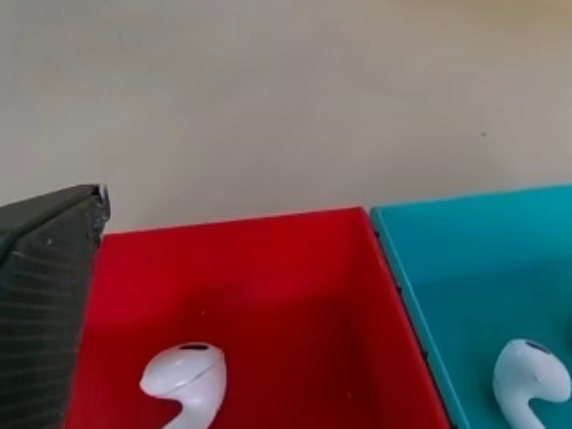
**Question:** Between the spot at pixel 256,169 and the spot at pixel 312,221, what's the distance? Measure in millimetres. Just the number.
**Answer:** 72

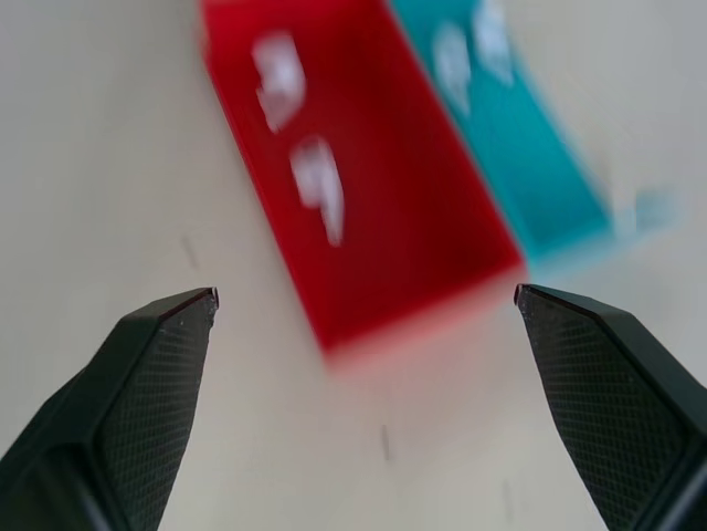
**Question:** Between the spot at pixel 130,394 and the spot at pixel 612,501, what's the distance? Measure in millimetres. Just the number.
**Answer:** 76

